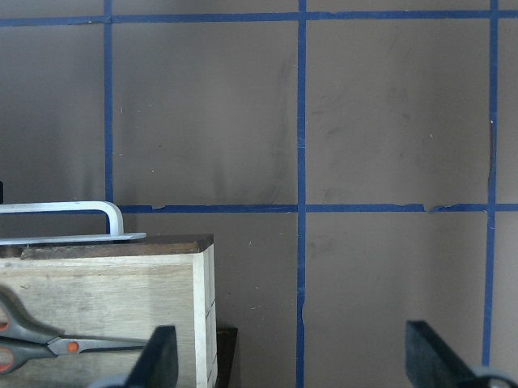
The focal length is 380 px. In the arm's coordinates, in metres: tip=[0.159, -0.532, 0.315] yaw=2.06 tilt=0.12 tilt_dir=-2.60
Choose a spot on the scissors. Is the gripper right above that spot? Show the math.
Scissors: pixel (26, 339)
Spot straight below the gripper: (274, 245)
Offset right in the image ≈ -0.243 m
Offset up in the image ≈ -0.072 m
Image right, in the arm's axes = (cos(yaw), sin(yaw)) = (cos(2.06), sin(2.06)) = (-0.470, 0.883)
Image up, in the arm's axes = (-sin(yaw), cos(yaw)) = (-0.883, -0.470)
Move = offset right × image right + offset up × image up = -0.243 × (-0.470, 0.883) + (-0.072) × (-0.883, -0.470) = (0.178, -0.181) m
Target = tip + move = (0.159, -0.532) + (0.178, -0.181) = (0.337, -0.713) m
Distance to move = √(0.178² + (-0.181)²) = 0.254 m
Lined up (within 0.02 m)? 0.254 ≥ 0.02, so no
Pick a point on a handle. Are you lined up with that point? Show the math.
Handle: pixel (14, 353)
Spot straight below the gripper: (274, 245)
Offset right in the image ≈ -0.254 m
Offset up in the image ≈ -0.085 m
Image right, in the arm's axes = (cos(yaw), sin(yaw)) = (cos(2.06), sin(2.06)) = (-0.470, 0.883)
Image up, in the arm's axes = (-sin(yaw), cos(yaw)) = (-0.883, -0.470)
Move = offset right × image right + offset up × image up = -0.254 × (-0.470, 0.883) + (-0.085) × (-0.883, -0.470) = (0.194, -0.184) m
Target = tip + move = (0.159, -0.532) + (0.194, -0.184) = (0.353, -0.716) m
Distance to move = √(0.194² + (-0.184)²) = 0.267 m
Lined up (within 0.02 m)? 0.267 ≥ 0.02, so no
